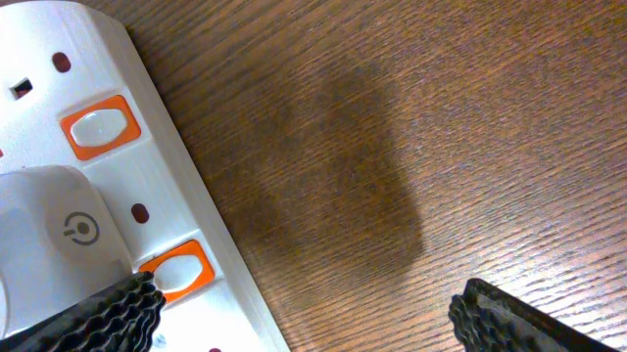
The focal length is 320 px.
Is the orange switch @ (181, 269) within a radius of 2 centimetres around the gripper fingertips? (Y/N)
N.
